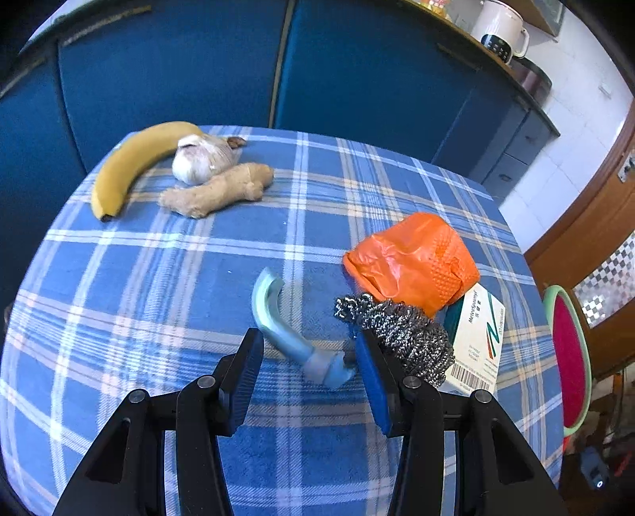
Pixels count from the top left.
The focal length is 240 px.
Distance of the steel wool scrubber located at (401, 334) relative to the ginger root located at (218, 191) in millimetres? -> I get 151 mm.
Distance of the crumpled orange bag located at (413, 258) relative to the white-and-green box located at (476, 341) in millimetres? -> I get 74 mm.
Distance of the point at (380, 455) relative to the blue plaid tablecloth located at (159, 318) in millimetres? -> I get 149 mm.
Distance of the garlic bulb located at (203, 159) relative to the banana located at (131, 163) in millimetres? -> I get 78 mm.
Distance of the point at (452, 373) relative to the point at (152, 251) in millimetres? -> I get 209 mm.
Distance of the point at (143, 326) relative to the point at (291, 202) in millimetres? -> I get 141 mm.
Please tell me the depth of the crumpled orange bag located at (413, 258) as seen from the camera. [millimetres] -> It's about 135 mm away.
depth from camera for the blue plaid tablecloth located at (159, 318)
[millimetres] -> Estimated at 123 mm.
